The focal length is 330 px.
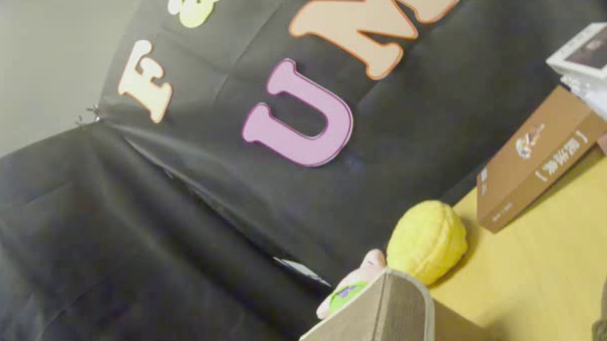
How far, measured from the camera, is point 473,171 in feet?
2.716

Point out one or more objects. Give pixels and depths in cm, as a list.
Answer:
- brown book [541, 155]: 39.6 cm
- wooden table [576, 256]: 27.3 cm
- yellow plush toy [427, 241]: 49.6 cm

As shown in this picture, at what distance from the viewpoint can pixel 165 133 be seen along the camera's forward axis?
1.187 metres

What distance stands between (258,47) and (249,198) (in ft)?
1.878

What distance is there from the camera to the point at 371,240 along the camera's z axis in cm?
104.8

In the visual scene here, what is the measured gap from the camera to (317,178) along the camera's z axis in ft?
3.370

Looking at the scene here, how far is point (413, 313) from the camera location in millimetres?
243

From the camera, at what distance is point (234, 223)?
3.788 ft

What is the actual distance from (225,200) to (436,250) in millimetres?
842

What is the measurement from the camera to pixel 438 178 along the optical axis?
0.879 meters

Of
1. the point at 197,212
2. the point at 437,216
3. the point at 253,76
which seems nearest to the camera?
the point at 437,216

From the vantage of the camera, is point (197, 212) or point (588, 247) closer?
point (588, 247)

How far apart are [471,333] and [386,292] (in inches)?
4.75

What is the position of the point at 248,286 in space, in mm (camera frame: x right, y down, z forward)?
(-183, 398, 954)

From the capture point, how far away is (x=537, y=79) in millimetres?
653

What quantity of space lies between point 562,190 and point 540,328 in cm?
25.0

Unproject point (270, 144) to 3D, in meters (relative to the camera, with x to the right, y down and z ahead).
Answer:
(-0.105, -0.095, 1.040)

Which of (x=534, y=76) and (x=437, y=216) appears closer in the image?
(x=437, y=216)
